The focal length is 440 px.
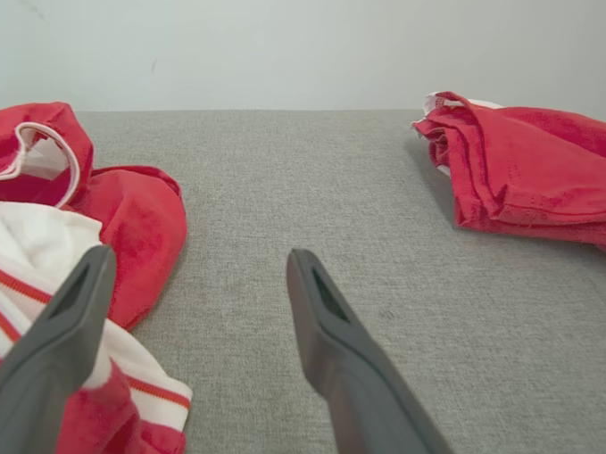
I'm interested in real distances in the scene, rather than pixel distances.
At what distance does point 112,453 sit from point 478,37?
2.287ft

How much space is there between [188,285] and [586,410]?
6.95 inches

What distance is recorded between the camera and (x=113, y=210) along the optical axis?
0.199 m

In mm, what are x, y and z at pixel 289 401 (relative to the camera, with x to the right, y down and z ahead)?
(-6, 70, 186)

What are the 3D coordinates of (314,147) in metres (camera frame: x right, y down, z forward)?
(0.009, -0.064, 0.365)

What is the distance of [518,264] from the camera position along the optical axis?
0.891ft

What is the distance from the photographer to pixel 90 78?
0.586 meters

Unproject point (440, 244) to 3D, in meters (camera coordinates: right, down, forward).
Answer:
(0.076, 0.010, 0.275)

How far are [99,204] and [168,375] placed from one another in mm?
89

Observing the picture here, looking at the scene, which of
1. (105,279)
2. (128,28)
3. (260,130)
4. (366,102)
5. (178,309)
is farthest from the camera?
(366,102)

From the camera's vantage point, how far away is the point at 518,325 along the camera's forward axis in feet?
0.779

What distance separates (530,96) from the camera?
73.1 centimetres

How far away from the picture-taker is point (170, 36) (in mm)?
576

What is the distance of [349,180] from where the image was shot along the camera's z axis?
321mm

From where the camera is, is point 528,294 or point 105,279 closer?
point 105,279

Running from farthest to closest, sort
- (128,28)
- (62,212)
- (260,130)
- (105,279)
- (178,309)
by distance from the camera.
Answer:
(128,28) → (260,130) → (178,309) → (62,212) → (105,279)

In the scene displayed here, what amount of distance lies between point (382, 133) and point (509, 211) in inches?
6.56

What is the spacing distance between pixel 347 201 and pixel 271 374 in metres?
0.138

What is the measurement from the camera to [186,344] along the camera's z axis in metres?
0.195

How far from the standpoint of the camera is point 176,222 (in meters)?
0.224

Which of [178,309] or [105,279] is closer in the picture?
[105,279]

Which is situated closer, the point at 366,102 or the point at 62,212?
the point at 62,212

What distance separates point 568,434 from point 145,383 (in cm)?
16.6
